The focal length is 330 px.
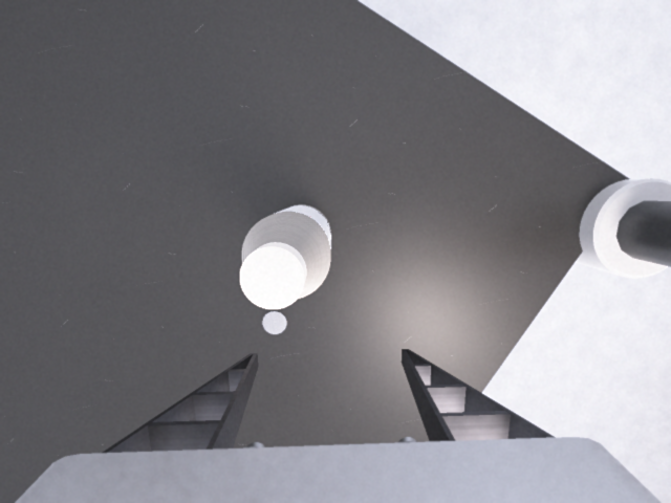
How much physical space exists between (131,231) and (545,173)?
38.6cm

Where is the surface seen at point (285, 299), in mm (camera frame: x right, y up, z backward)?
(-23, -22, -156)

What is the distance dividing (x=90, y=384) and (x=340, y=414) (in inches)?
10.07

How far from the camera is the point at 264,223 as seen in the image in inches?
7.54

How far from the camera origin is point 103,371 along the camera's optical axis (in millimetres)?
335

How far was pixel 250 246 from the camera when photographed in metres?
0.18

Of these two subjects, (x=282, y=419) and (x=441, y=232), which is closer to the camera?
(x=441, y=232)

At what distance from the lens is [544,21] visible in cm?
91.4

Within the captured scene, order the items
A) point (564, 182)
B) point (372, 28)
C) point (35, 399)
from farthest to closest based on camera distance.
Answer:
point (35, 399), point (564, 182), point (372, 28)

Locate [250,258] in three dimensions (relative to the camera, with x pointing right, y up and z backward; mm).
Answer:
(-39, -3, -152)

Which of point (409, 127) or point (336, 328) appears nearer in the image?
point (409, 127)

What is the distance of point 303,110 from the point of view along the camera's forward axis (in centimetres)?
29.3

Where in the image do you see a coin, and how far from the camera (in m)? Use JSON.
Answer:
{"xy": [275, 322], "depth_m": 0.326}

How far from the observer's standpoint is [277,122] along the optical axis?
0.29 metres

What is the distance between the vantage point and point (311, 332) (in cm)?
33.0

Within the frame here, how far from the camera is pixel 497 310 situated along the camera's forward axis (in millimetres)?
329

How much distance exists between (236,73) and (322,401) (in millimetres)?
322

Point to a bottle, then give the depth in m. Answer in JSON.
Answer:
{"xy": [281, 263], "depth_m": 0.153}

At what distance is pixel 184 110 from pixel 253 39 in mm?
85
